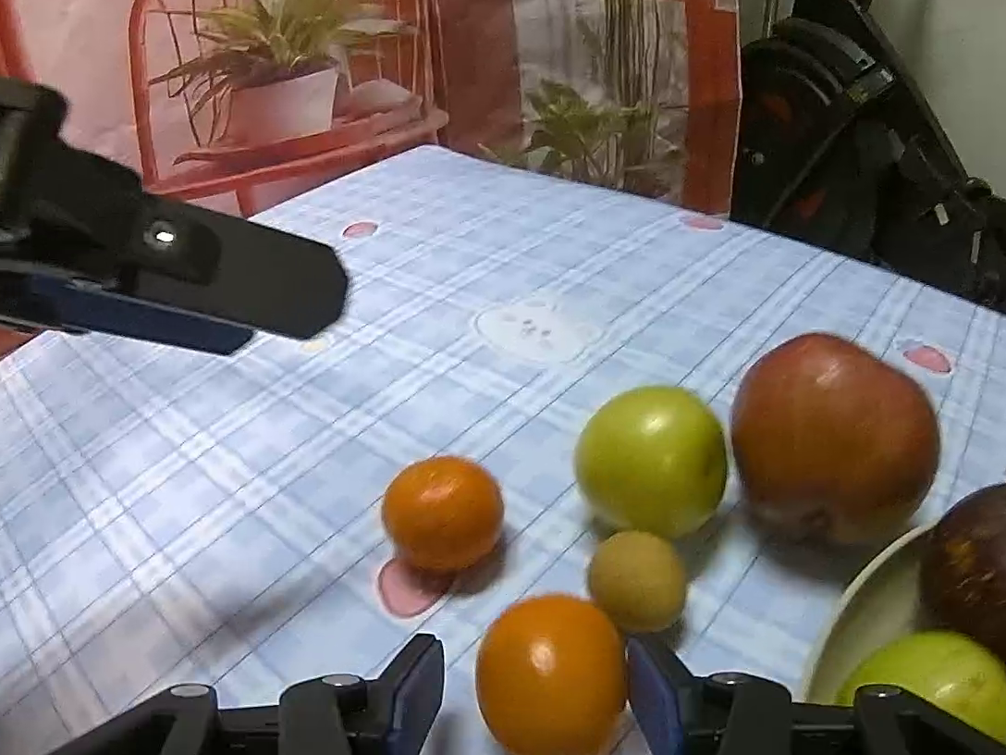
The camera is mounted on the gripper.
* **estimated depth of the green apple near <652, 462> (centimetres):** 19
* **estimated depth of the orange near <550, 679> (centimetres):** 13
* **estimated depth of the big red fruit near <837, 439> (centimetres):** 18
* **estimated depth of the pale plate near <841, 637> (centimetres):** 16
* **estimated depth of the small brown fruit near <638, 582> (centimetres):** 18
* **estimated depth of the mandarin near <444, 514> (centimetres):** 19
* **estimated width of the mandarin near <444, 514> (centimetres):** 4
